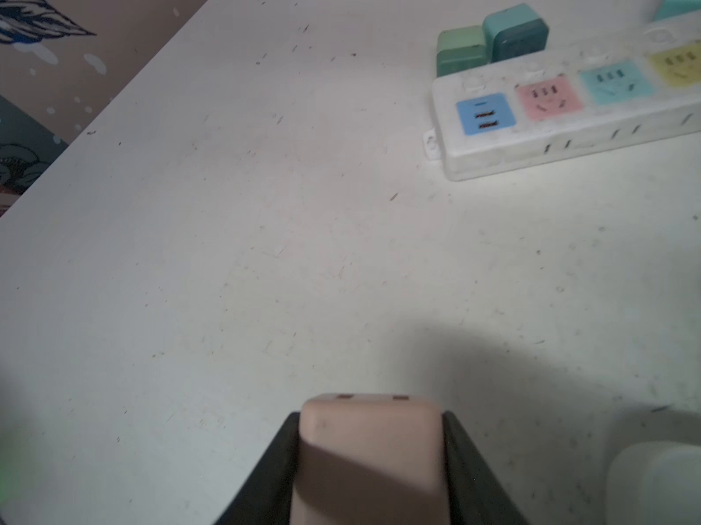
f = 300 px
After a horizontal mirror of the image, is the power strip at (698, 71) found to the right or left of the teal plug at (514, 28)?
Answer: Left
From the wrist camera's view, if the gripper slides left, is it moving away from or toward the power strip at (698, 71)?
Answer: Away from
